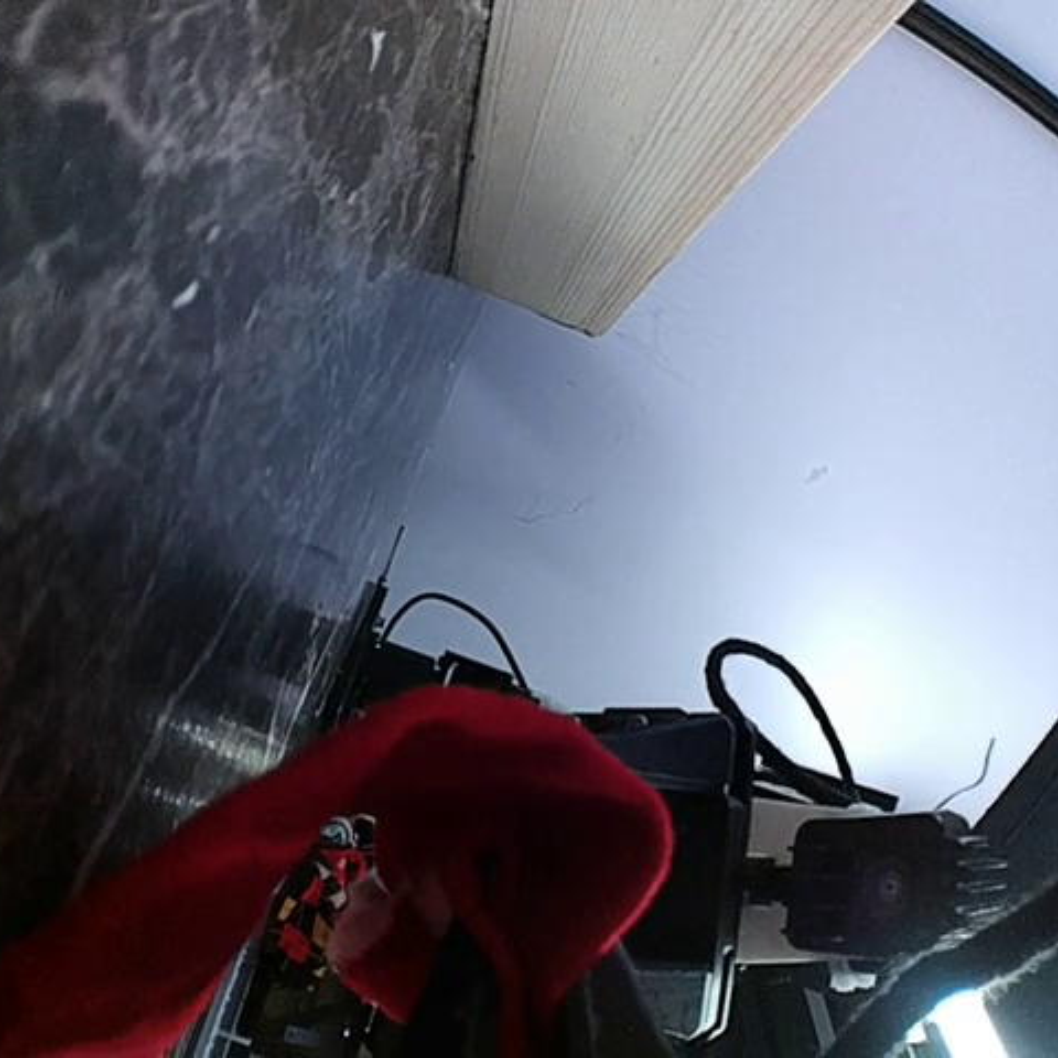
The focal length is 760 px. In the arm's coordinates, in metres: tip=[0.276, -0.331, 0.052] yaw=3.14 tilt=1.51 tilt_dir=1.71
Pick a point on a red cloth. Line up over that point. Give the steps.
Red cloth: at (499, 805)
Going straight down, the gripper lands at: (143, 782)
Error right in the image ≈ 0.020 m
Error up in the image ≈ 0.003 m
Image right, in the arm's axes = (cos(yaw), sin(yaw)) = (cos(3.14), sin(3.14)) = (-1.000, 0.002)
Image up, in the arm's axes = (-sin(yaw), cos(yaw)) = (-0.002, -1.000)
Move = error right · image right + error up · image up = 0.020 · (-1.000, 0.002) + 0.003 · (-0.002, -1.000) = (-0.020, -0.003) m
Goal = tip + move = (0.276, -0.331) + (-0.020, -0.003) = (0.256, -0.334) m
Distance to move = √((-0.020)² + (-0.003)²) = 0.02022 m
Lined up to begin with (within 0.02 m)? 0.02022 ≥ 0.02, so no
